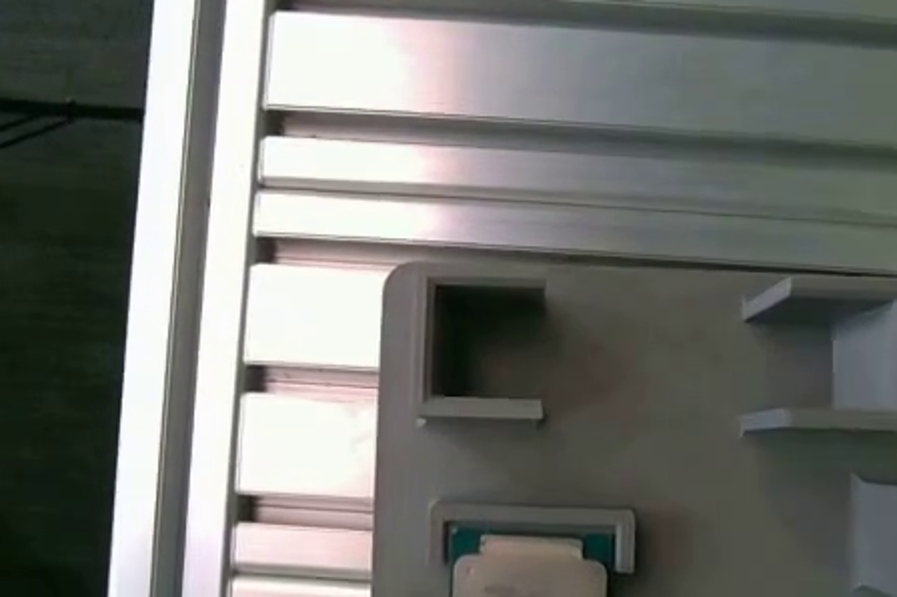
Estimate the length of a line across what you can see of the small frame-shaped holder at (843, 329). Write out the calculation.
Physical size: about 3.8 cm
Opposite edges: (828, 277), (828, 429)
Size in the image = 429 - 277 = 152 px
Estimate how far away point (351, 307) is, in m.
0.243
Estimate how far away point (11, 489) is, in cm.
108.0
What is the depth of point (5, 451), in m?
1.084
